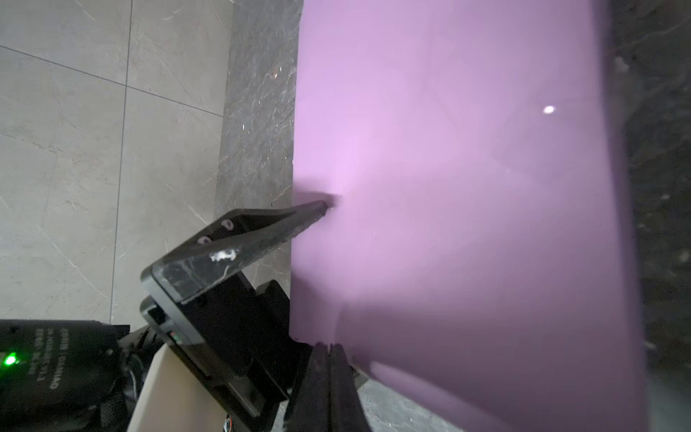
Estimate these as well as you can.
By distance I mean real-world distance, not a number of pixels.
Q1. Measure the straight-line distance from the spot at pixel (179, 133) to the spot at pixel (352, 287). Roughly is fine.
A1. roughly 64 cm

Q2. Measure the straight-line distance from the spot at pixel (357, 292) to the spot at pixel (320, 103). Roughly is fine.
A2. roughly 9 cm

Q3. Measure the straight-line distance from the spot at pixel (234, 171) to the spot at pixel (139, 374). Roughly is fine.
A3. roughly 37 cm

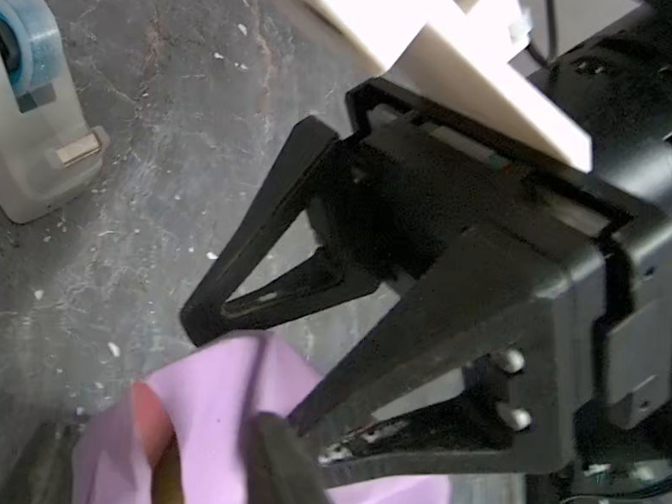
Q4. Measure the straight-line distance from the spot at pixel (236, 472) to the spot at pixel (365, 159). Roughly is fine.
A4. roughly 10 cm

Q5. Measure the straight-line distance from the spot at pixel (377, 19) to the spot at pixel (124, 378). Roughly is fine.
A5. roughly 22 cm

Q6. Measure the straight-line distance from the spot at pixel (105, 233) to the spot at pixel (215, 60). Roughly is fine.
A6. roughly 17 cm

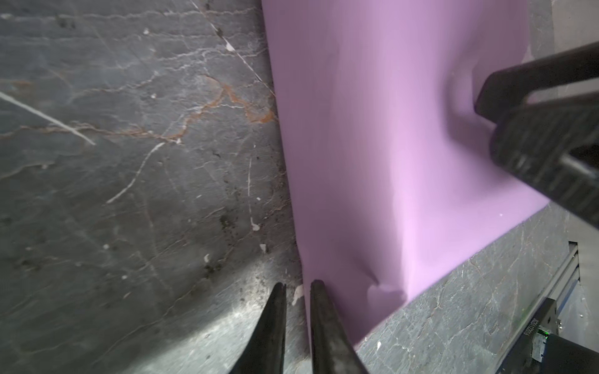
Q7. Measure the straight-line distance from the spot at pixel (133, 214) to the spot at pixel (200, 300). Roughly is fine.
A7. roughly 5 cm

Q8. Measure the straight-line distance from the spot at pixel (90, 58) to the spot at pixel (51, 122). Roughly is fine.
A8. roughly 3 cm

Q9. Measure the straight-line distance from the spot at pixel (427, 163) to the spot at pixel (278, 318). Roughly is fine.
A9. roughly 8 cm

